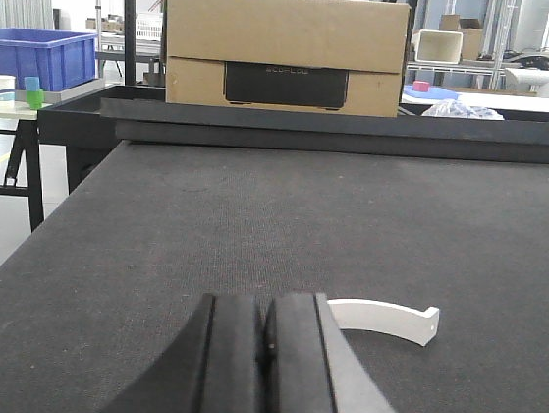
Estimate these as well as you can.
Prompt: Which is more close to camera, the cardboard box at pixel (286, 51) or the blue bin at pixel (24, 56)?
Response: The cardboard box, I think.

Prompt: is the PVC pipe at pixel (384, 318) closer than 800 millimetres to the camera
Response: Yes.

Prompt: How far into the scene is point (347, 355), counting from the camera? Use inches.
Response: 3.6 inches.

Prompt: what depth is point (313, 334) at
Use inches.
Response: The camera is 3.8 inches from point (313, 334).

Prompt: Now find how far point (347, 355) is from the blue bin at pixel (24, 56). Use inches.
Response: Close to 58.3 inches.

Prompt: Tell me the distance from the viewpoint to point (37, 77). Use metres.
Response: About 1.337 metres.

